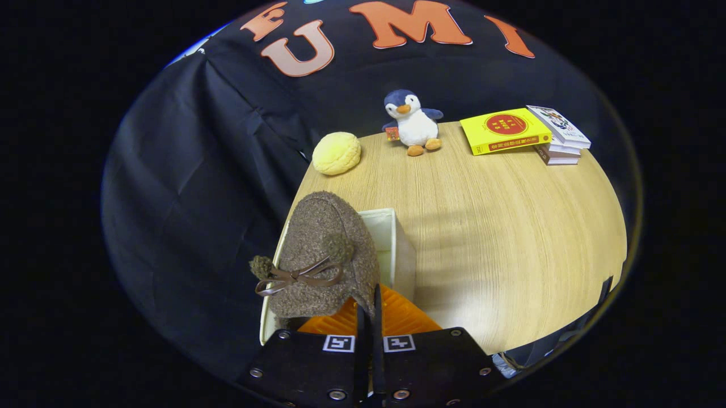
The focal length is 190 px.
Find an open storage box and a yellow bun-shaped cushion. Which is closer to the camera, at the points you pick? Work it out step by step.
Open storage box: pixel (397, 249), depth ≈ 21.8 cm
Yellow bun-shaped cushion: pixel (336, 153), depth ≈ 52.6 cm
Depths: 21.8 < 52.6
Closer to the camera: open storage box
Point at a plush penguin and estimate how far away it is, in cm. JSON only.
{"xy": [413, 122], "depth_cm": 45.3}
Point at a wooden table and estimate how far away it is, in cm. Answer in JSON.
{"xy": [510, 226], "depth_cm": 30.9}
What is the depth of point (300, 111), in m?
0.74
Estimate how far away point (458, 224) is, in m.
0.36
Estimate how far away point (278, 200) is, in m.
0.92
